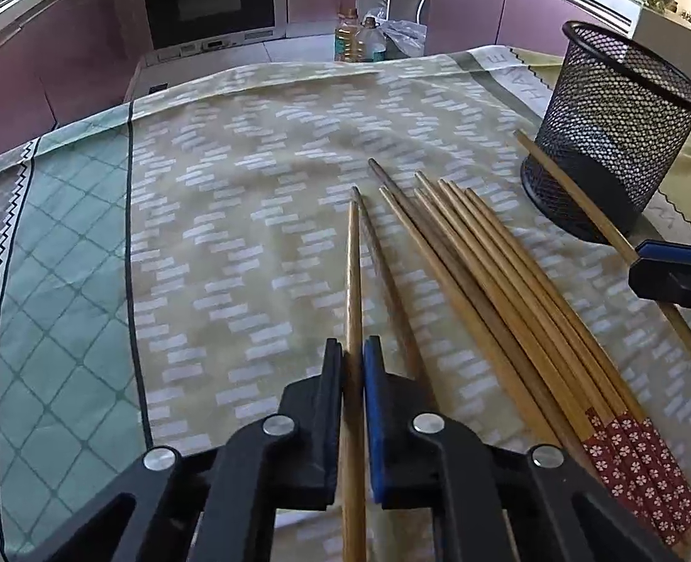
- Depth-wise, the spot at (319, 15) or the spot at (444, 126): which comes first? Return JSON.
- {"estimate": "spot at (444, 126)"}
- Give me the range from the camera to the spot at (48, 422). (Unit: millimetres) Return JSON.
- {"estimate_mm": 116}
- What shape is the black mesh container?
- It is a round cup shape, like a cylinder with an open top.
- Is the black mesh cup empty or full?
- Empty
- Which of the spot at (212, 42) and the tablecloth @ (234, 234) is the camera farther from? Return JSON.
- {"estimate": "spot at (212, 42)"}
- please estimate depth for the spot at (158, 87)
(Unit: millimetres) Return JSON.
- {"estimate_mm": 1673}
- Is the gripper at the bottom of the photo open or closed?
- Nearly closed, around a chopstick
